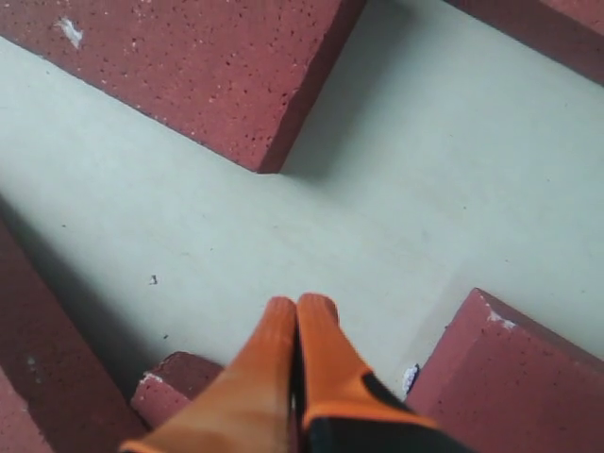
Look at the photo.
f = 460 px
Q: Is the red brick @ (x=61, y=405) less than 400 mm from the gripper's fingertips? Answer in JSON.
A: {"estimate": true}
